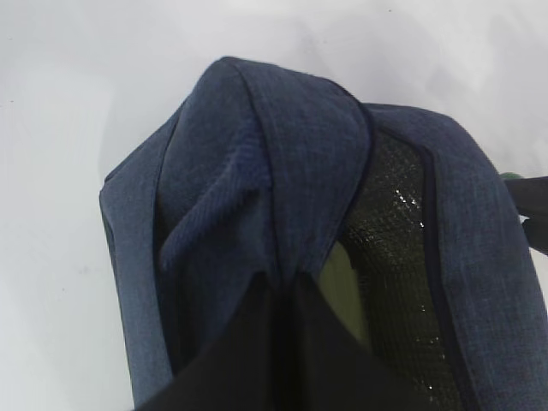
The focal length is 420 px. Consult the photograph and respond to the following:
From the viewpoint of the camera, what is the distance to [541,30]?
0.441 metres

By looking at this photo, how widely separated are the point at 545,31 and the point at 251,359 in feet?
1.663

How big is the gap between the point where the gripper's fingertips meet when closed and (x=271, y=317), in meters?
0.028

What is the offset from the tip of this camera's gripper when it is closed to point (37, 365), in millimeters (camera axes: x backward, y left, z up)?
(-145, 151, -73)

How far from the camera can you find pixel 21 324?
26.7cm

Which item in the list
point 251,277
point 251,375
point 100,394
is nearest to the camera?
point 251,375

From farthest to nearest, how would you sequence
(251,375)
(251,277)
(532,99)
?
1. (532,99)
2. (251,277)
3. (251,375)

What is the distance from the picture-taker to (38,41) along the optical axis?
11.90 inches

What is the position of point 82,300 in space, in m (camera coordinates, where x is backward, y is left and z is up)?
(-0.279, 0.126, -0.072)

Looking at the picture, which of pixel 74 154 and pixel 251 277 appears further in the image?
pixel 74 154

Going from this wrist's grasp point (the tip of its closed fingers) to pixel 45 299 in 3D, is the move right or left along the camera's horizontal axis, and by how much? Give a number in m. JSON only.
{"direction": "left", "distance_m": 0.150}

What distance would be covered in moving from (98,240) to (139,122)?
90mm

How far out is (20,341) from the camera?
0.868 feet

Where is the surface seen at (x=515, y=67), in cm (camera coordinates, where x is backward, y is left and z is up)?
(-42.2, -23.9, 12.4)

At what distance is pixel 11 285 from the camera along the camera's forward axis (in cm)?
26.9

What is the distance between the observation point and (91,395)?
0.885ft

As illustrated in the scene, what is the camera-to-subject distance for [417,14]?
15.77 inches

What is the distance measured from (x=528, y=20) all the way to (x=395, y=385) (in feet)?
1.610

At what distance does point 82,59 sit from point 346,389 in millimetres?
312

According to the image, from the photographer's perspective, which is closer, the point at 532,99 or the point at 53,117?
the point at 53,117

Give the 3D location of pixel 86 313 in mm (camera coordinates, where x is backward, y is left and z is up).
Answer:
(-278, 123, -80)

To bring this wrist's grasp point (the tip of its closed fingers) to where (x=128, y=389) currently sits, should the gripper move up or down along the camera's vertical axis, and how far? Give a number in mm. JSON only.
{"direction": "down", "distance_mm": 93}

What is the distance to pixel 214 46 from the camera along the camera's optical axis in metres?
0.339

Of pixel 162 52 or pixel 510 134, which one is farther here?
pixel 510 134

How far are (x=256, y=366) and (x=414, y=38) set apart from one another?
388mm

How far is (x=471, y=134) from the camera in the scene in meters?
0.394
